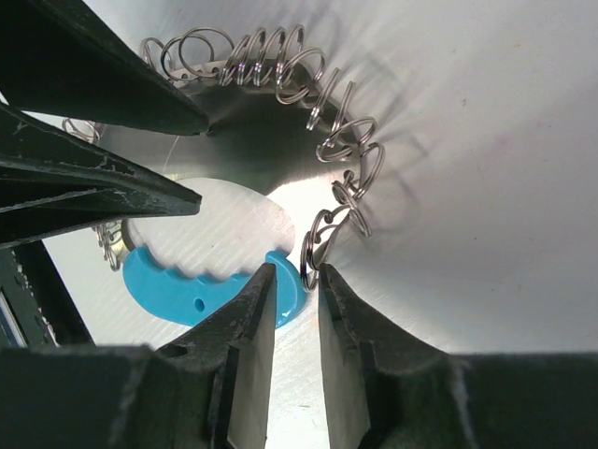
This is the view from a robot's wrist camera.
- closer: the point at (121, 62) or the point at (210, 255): the point at (121, 62)
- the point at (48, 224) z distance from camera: 148 mm
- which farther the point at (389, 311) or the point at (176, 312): the point at (176, 312)
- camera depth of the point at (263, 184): 169 mm
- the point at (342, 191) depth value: 149 mm
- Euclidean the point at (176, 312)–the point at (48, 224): 80 mm
